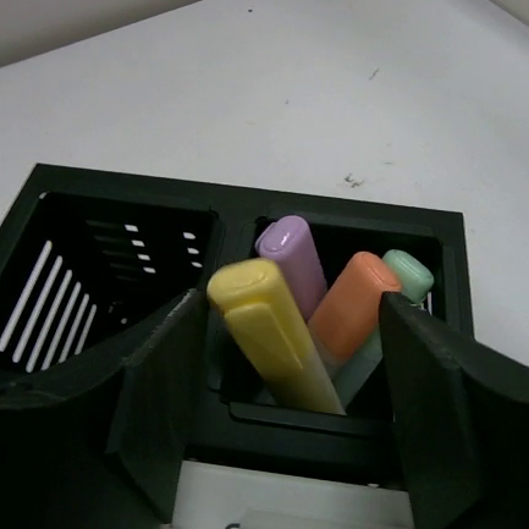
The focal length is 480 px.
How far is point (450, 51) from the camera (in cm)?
47.2
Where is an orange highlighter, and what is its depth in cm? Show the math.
Position in the image: (345, 318)
Edge pixels: (326, 295), (374, 329)
Span in pixels = √((374 - 326)² + (329 - 295)²) = 59 px
Real span ≈ 2.3 cm
Distance = focal length · real span / span in pixels = 480 · 2.3 / 59 = 18.7 cm
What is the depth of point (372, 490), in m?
0.14
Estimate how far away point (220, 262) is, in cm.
18.4
